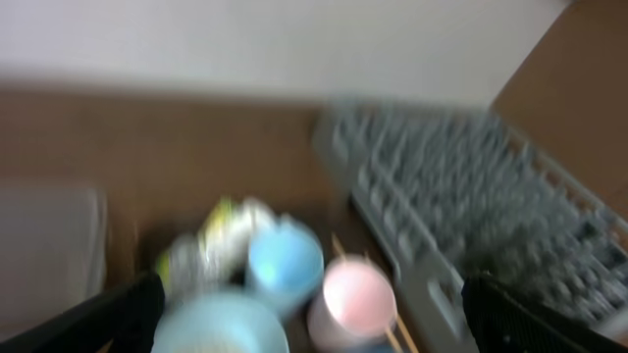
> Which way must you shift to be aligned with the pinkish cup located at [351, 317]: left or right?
For the pinkish cup located at [351, 317], it's right.
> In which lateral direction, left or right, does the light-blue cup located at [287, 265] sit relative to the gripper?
Left, that's it.
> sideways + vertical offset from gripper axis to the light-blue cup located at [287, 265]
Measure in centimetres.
To line the gripper up with the light-blue cup located at [287, 265] in its own frame, it should move 3.2 centimetres to the left and 17.1 centimetres down.
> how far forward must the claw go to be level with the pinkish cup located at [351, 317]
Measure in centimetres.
The pinkish cup located at [351, 317] is 15.2 centimetres ahead.
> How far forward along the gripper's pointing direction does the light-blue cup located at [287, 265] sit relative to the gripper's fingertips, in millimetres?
203 millimetres from the fingertips.
